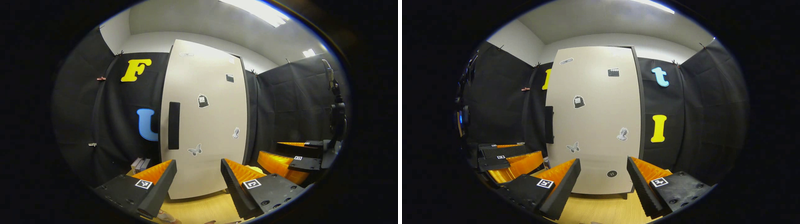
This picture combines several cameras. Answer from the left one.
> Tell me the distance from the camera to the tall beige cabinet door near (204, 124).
approximately 39.6 cm
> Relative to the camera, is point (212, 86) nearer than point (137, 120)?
yes
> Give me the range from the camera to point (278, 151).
approximately 75.1 cm
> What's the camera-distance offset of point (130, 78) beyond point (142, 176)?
approximately 67.3 cm
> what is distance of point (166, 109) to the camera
approximately 36.1 cm
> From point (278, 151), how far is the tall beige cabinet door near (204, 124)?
approximately 102.5 cm
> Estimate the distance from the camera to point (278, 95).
approximately 84.6 cm
